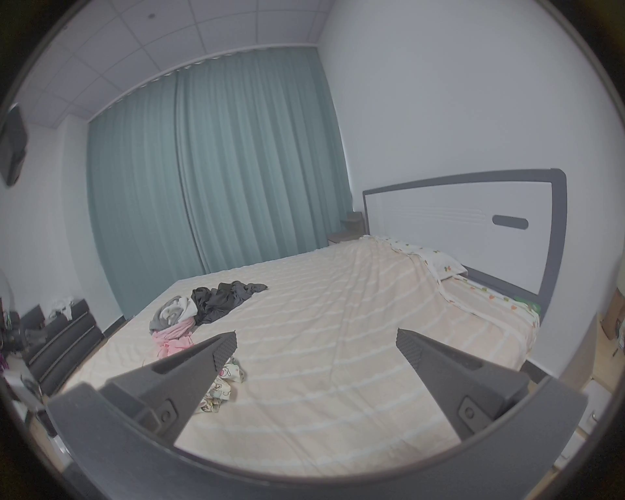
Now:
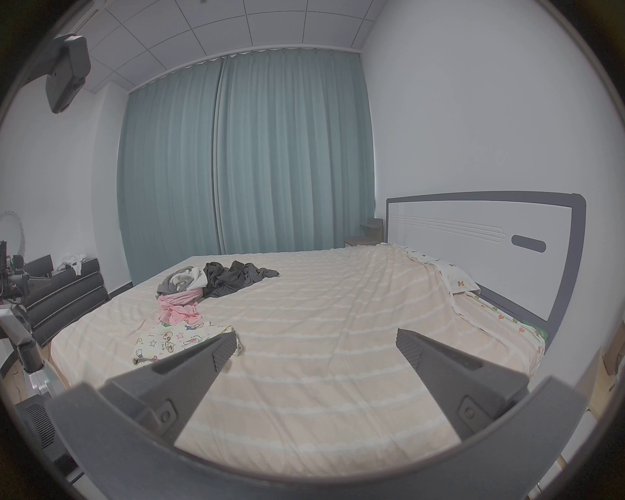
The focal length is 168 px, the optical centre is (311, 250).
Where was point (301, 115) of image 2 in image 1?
[265, 118]
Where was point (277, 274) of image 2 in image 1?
[266, 288]
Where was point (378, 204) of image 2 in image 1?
[355, 197]
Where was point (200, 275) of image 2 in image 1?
[189, 303]
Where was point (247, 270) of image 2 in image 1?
[235, 289]
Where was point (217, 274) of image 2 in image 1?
[205, 300]
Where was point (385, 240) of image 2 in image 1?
[367, 232]
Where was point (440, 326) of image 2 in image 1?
[432, 317]
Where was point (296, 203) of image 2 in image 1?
[273, 209]
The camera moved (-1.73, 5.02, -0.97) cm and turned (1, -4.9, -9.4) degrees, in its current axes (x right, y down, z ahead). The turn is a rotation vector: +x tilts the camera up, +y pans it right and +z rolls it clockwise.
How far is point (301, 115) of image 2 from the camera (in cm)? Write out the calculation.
Same point in image 1: (265, 118)
Lens distortion: too large to triangulate
Depth ≈ 149.2 cm
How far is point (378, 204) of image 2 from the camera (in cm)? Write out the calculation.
Same point in image 1: (355, 197)
Lens distortion: small
With the camera's turn undone = (355, 197) rotated by (-1, 4.9, 9.4) degrees = (379, 208)
Disparity in y = 208 − 204 = 4 px, too small to triangulate
Depth ≈ 171.2 cm
